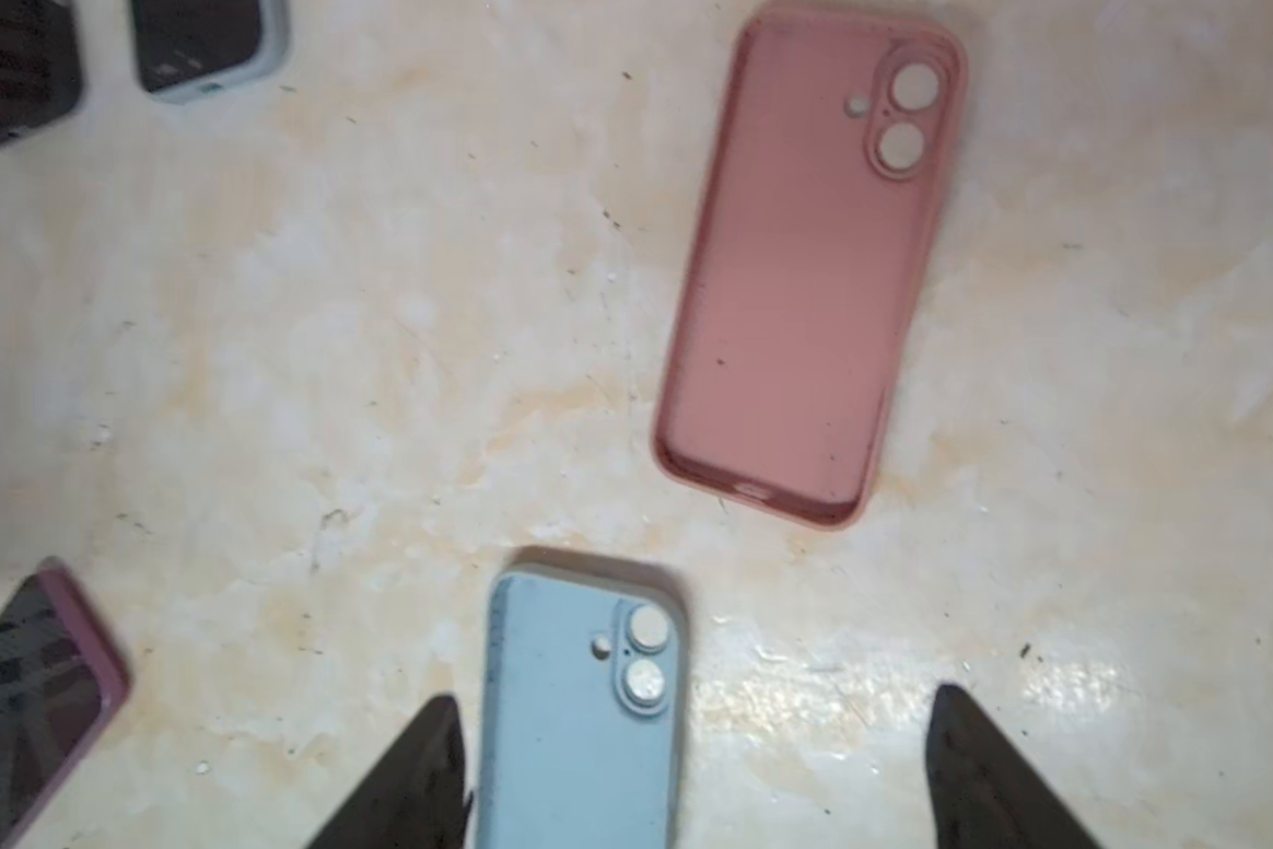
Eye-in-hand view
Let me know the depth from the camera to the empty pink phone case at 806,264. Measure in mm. 238
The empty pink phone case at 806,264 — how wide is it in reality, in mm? 75
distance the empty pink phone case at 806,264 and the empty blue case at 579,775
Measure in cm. 18.6
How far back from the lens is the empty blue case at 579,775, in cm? 26.1
